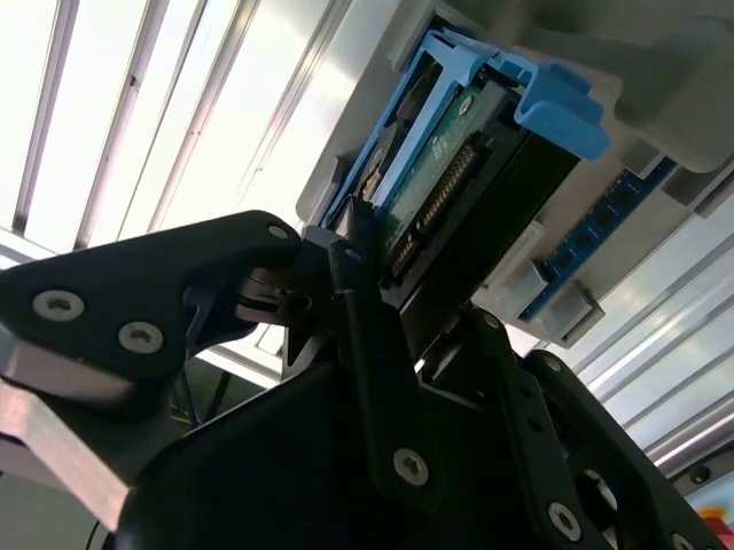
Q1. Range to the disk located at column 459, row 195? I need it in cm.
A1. About 10.7 cm

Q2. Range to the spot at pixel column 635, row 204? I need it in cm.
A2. About 24.9 cm

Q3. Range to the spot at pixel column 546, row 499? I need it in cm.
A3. About 7.1 cm

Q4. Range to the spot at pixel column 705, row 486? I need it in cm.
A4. About 36.7 cm

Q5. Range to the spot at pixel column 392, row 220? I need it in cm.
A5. About 13.7 cm

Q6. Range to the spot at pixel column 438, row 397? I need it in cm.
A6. About 9.2 cm

